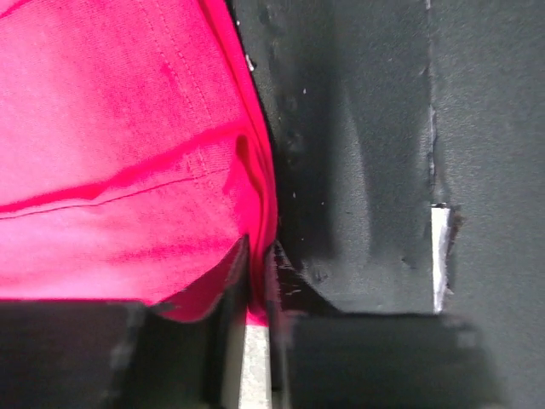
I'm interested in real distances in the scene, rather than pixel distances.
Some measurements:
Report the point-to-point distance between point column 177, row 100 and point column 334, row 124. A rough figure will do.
6 centimetres.

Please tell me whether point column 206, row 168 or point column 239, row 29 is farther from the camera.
Point column 206, row 168.

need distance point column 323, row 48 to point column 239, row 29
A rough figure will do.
3 centimetres.

